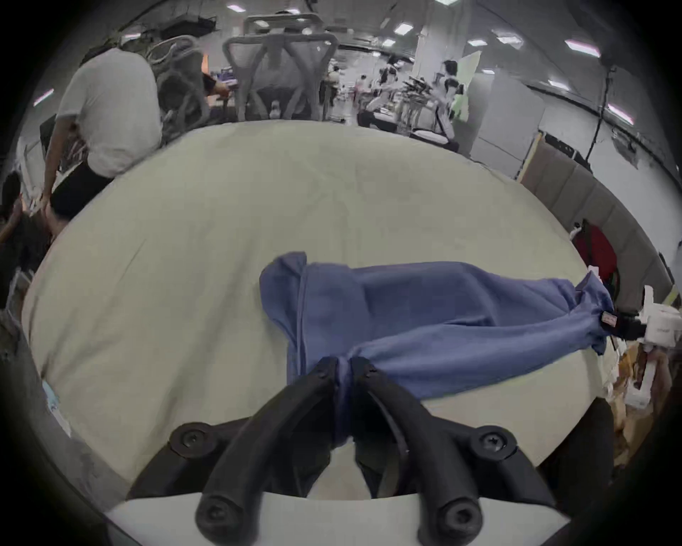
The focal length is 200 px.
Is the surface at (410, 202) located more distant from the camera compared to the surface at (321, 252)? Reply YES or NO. YES
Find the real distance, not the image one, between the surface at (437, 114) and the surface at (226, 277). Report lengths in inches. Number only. 127.2
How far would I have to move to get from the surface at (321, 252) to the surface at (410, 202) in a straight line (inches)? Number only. 8.2
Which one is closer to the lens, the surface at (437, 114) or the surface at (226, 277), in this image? surface at (226, 277)
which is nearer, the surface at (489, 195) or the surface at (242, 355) surface at (242, 355)
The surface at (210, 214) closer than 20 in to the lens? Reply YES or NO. YES
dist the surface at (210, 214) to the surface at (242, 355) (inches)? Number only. 8.4
